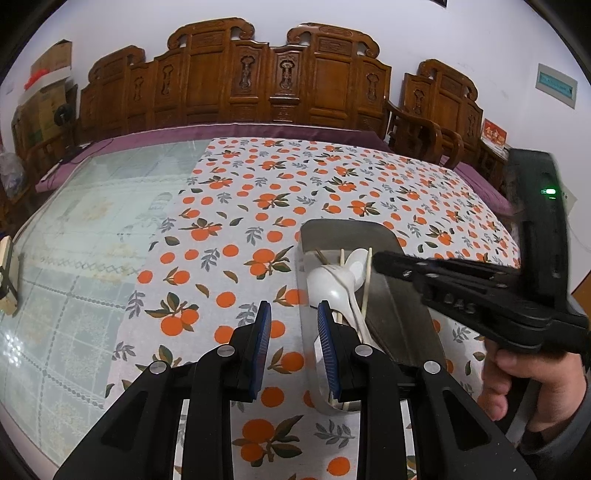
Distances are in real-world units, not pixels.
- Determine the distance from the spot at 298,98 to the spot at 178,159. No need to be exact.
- 866 millimeters.
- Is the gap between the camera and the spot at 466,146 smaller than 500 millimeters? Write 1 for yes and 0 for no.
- 0
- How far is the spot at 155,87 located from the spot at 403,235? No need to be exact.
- 1483 millimeters.
